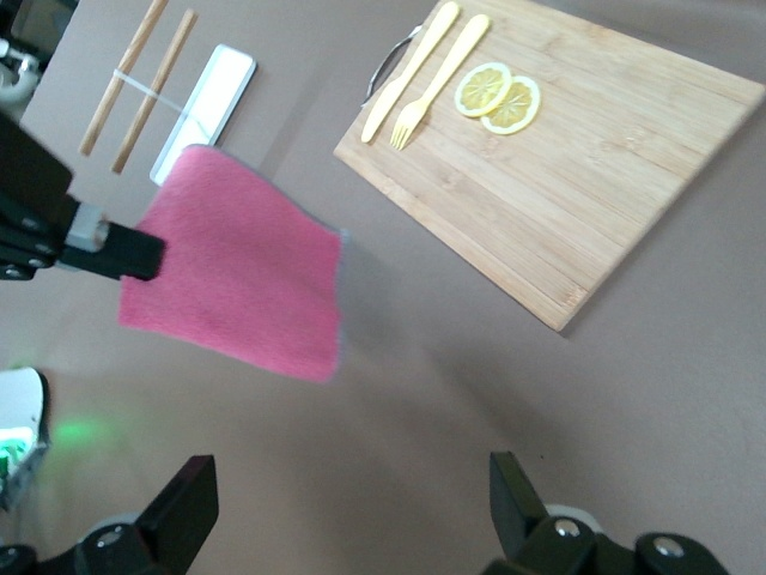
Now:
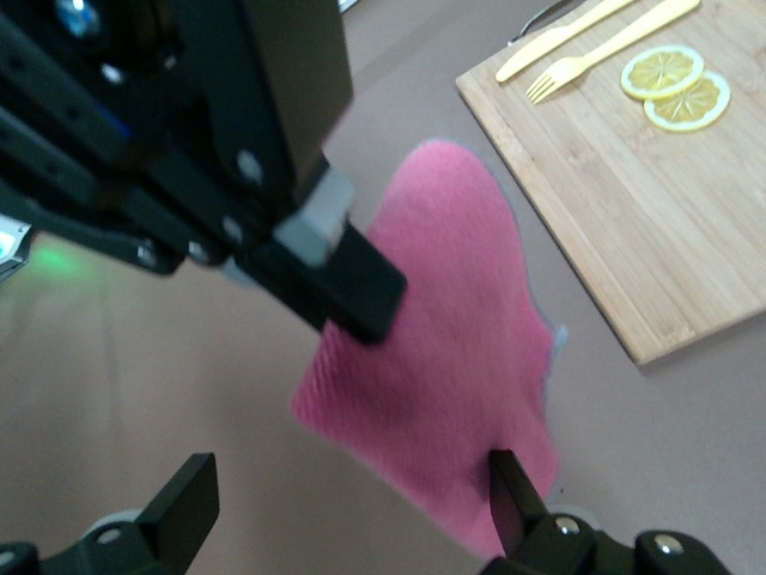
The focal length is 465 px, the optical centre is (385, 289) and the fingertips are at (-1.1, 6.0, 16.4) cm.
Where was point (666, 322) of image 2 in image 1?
[562, 291]
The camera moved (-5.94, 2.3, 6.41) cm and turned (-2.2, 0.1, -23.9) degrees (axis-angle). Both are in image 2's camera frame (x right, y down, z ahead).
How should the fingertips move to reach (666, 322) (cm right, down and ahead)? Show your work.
Same point in image 1: (562, 291)
Lens distortion: small
Corrected for the turn = (562, 291) rotated by (2.2, -0.1, 23.9) degrees = (548, 345)
Shift in x = 548 − 666 = -118 px
Pixels from centre = 548 − 385 = 163 px
Depth = (focal length × move right − pixels from centre × move ahead) / shift = (465 × (-5.94) − 163 × 6.41) / (-118) = (-2762.1 − 1044.83) / (-118) = -3806.93 / (-118) = 32.3 cm
Right of the camera = (x − centre x) × depth / focal length = (666 − 385) × 32.3 / 465 = 19.5 cm
Down from the camera = (y − centre y) × depth / focal length = (322 − 289) × 32.3 / 465 = 2.3 cm
From the fingertips = (right, down, depth) − fingertips = (19.5, 2.3, 32.3) − (-1.1, 6.0, 16.4) = (20.6, -3.7, 15.9) cm
Would closing now pinch that exact spot? no
